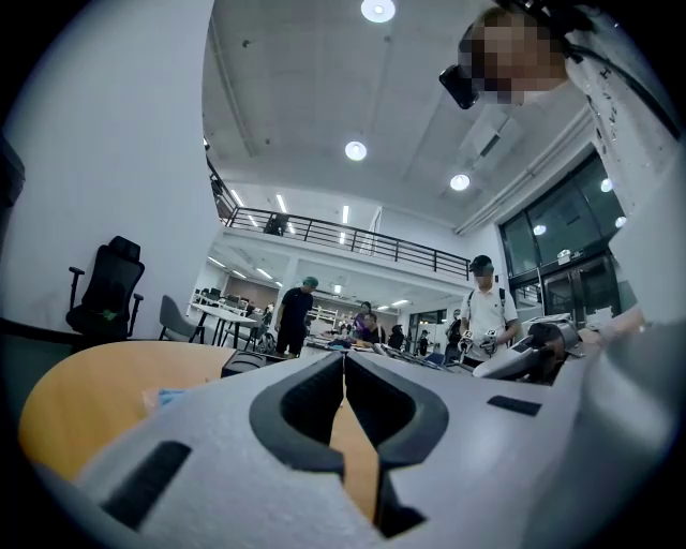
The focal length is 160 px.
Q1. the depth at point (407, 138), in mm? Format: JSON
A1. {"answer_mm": 2836}

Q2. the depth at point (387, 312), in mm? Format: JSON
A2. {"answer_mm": 6221}

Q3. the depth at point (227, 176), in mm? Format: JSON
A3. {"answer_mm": 3931}

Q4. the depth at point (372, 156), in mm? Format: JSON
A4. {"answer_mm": 3410}

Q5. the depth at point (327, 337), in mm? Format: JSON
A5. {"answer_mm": 2062}

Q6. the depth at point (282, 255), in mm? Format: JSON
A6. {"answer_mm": 3877}

